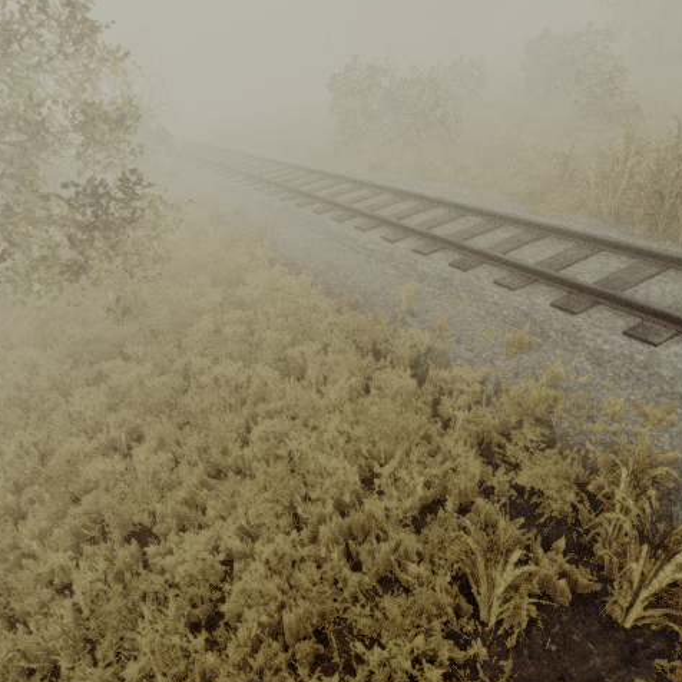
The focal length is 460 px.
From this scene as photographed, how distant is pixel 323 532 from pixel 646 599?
2617 mm

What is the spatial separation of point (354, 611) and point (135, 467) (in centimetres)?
333

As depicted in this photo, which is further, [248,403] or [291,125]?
[291,125]

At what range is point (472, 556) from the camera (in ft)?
13.5

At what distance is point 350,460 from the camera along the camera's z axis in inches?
209

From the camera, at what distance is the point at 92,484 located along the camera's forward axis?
5077mm

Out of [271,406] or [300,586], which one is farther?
[271,406]

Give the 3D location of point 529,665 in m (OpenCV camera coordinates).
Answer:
(1.47, 2.55, 3.65)

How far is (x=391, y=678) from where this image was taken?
3387 millimetres

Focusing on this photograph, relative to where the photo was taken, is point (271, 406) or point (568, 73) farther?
point (568, 73)

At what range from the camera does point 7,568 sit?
460 cm

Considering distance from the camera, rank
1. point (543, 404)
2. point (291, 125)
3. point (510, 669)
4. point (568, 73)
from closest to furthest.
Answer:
point (510, 669) → point (543, 404) → point (568, 73) → point (291, 125)

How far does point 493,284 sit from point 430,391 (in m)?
2.37

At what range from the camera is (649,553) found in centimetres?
334

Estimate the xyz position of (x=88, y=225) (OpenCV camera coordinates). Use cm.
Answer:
(-426, -193, 746)

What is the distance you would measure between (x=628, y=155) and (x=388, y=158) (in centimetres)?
954

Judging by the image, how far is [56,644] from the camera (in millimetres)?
3751

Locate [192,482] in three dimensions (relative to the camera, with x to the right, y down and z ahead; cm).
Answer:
(-174, 164, 520)

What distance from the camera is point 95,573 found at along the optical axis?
4168mm

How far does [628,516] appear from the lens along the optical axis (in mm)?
4047

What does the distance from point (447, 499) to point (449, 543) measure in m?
0.89

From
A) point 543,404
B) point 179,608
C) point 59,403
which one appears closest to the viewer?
point 179,608

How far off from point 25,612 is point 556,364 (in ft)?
20.5
